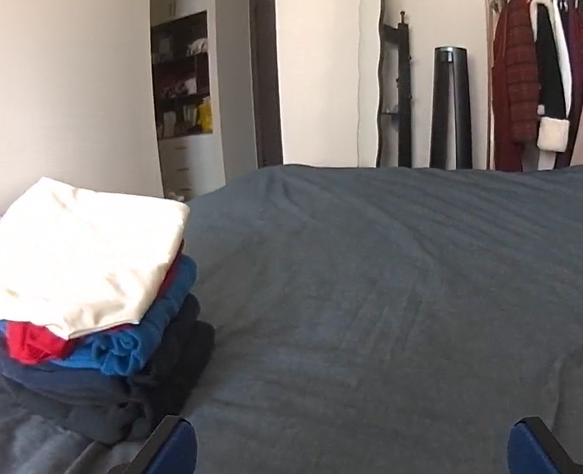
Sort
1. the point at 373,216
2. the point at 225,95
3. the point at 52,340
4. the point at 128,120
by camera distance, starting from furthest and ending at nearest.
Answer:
the point at 225,95, the point at 128,120, the point at 373,216, the point at 52,340

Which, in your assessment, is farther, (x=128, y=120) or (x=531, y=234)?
(x=128, y=120)

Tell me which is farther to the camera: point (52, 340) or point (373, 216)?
point (373, 216)

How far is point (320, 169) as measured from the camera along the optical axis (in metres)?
1.634

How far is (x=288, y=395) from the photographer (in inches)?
15.74

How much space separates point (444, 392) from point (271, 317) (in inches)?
9.98

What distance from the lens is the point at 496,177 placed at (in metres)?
1.305

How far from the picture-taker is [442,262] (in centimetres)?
68.1

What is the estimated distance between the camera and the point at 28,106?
1.916 m

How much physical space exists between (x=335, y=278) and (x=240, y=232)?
34.5 cm

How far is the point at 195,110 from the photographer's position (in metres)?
3.913

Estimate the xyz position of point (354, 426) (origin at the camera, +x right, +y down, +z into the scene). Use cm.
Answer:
(5.2, 16.4, 34.5)

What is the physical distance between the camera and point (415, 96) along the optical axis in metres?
1.881

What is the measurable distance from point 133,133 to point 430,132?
6.199ft

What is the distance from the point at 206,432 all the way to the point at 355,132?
1.880m

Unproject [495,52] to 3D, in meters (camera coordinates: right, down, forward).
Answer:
(0.758, -0.751, 1.441)

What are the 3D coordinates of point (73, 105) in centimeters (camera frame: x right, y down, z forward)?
(-128.2, -79.6, 221.2)

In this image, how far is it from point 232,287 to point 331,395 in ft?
1.012

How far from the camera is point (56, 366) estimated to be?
1.212 ft

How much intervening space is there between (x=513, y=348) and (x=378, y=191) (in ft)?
2.763

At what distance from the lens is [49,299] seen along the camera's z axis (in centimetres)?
32.0

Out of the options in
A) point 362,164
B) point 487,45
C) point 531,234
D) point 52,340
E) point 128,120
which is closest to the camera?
point 52,340

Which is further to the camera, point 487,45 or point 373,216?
point 487,45
